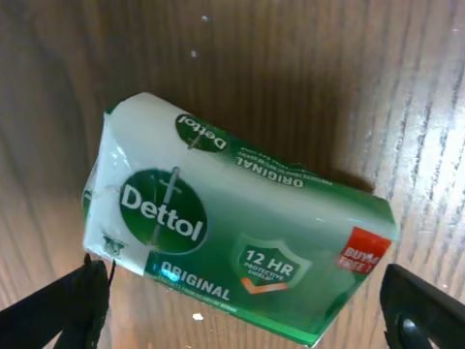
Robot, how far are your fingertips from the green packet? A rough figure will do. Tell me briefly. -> Distance from the fingertips to the green packet: 26 mm.
